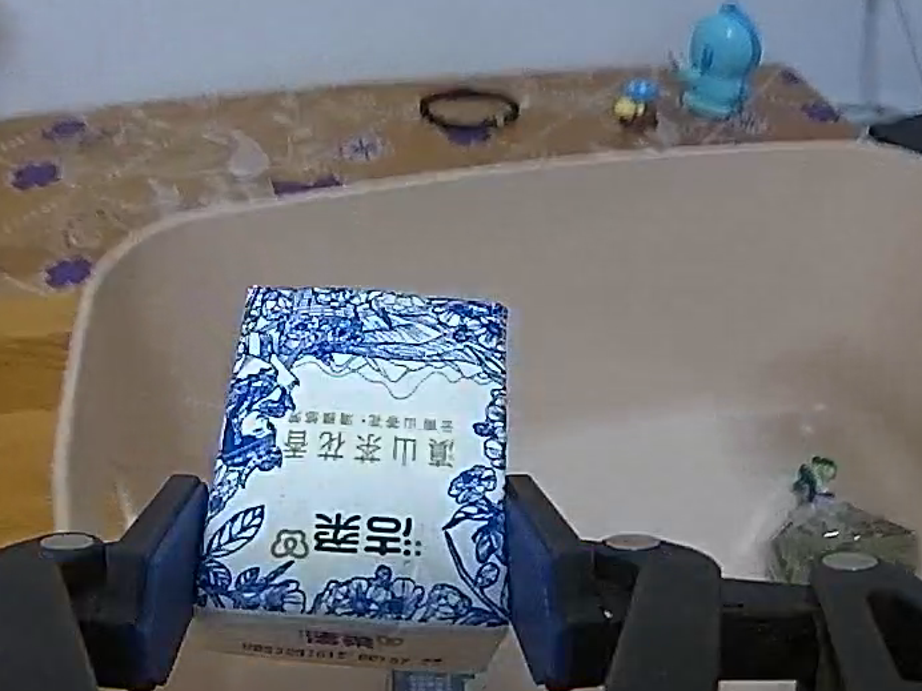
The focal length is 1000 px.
Operator: If the robot picked up the small box at pixel column 355, row 534, would it need to carry it left or right to reach the beige plastic bin at pixel column 718, row 318?
Robot: right
Operator: is the small box at pixel column 355, row 534 too wide for a gripper opening of 32 mm? Reply YES or NO.
Robot: YES
Operator: Ignoring left and right, is the beige plastic bin at pixel column 718, row 318 up or down from the blue toy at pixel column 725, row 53 in the picture?
Robot: down
Operator: To put the blue toy where the small box at pixel column 355, row 534 is, should it go right or left in the photo?
Robot: left
Operator: Measured from the camera, is the beige plastic bin at pixel column 718, row 318 farther or closer than the blue toy?
Robot: closer
Operator: If someone dragged the beige plastic bin at pixel column 718, row 318 to the small box at pixel column 355, row 534, would that drag bring the object closer to the camera or farther from it?
Robot: closer
Operator: Compared to the small box at pixel column 355, row 534, which way vertically is the blue toy in the image, down or up?
Robot: up
